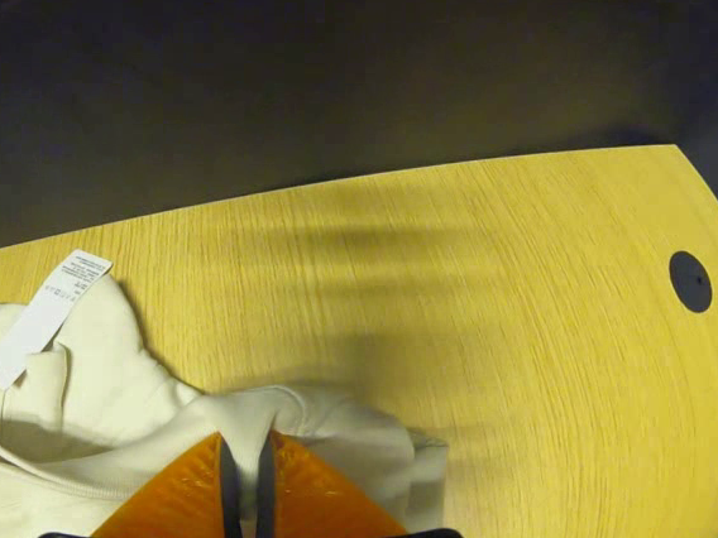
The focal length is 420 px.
Seen from the camera, the point at x=263, y=121 lies at a depth of 21 cm.
The camera depth at the tag at pixel x=46, y=316 is 18 cm.
From where the picture was taken, the point at x=532, y=150 is about 30 cm away.
